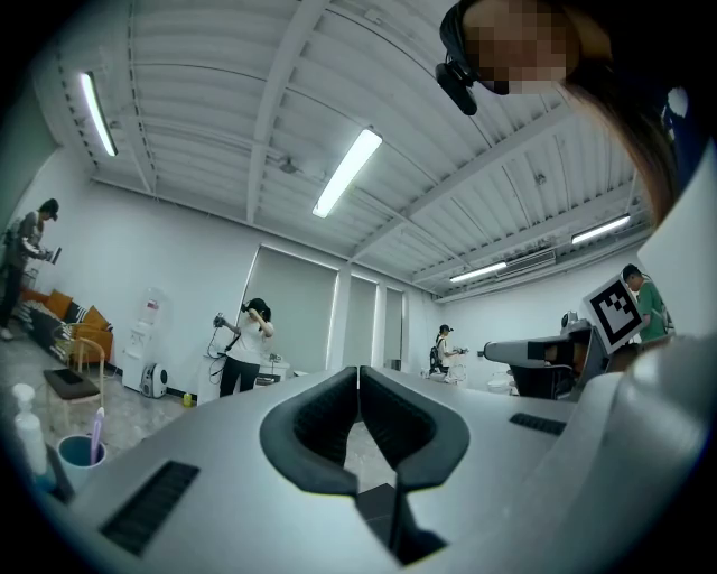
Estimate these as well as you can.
What's the depth to the point at (376, 161)?
Options: 0.9 meters | 1.7 meters
1.7 meters
Find the depth of the point at (269, 201).
Options: 0.8 meters | 0.5 meters | 2.4 meters | 1.4 meters
2.4 meters
Who's farther from the camera here, the point at (272, 191) or the point at (371, 157)?
Options: the point at (272, 191) | the point at (371, 157)
the point at (272, 191)
